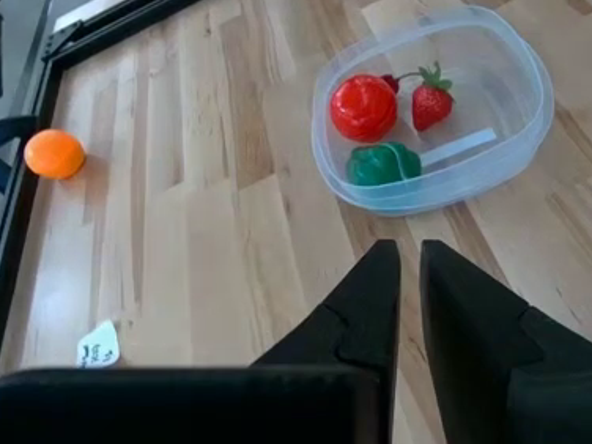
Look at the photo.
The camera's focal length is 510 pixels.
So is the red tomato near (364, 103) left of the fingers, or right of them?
Left.
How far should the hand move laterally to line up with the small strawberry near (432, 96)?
3.6 cm to the right.
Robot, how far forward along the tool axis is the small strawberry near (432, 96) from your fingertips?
29.6 cm.
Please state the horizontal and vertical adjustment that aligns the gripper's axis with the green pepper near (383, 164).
0.2 cm to the left, then 5.8 cm down.
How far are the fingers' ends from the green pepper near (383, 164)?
24.9 cm.
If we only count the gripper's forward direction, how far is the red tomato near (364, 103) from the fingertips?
29.6 cm.
